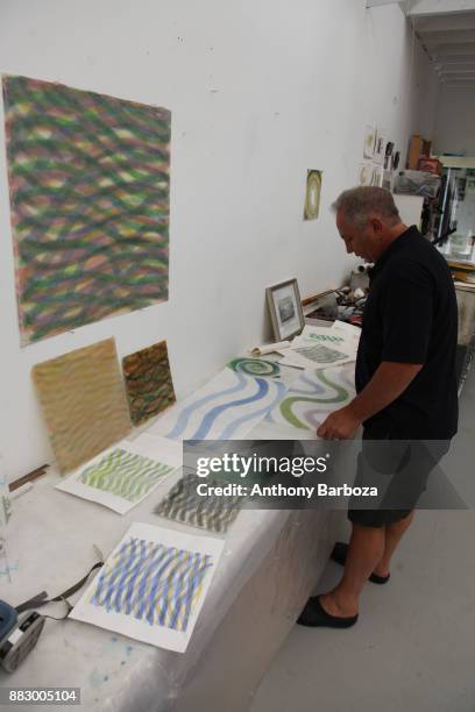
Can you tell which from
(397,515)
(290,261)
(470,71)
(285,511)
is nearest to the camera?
(285,511)

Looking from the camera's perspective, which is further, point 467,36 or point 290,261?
point 467,36

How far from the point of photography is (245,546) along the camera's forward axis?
1076mm

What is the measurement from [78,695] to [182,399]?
41.2 inches

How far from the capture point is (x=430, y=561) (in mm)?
1947

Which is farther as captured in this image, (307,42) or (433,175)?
(433,175)

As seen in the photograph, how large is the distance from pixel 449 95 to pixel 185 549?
19.7 ft

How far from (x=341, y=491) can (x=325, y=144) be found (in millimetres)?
1789

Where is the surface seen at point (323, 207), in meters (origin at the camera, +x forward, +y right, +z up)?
(2.71, 0.49, 0.85)

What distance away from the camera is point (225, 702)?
1167 millimetres

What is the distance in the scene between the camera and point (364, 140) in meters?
3.09

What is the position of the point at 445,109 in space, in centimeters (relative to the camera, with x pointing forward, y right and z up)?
(537, 236, 280)

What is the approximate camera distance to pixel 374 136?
3271 mm

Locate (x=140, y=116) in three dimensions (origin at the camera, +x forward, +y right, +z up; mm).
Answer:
(1265, -260, 640)

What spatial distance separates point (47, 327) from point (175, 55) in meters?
0.85

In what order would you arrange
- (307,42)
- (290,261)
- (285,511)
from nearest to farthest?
(285,511), (307,42), (290,261)

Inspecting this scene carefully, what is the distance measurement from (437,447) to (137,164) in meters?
1.20

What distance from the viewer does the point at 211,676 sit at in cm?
107

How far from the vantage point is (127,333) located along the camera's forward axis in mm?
1424

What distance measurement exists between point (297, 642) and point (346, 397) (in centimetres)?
86

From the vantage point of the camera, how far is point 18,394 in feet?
3.68

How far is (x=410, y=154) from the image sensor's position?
4.55 m
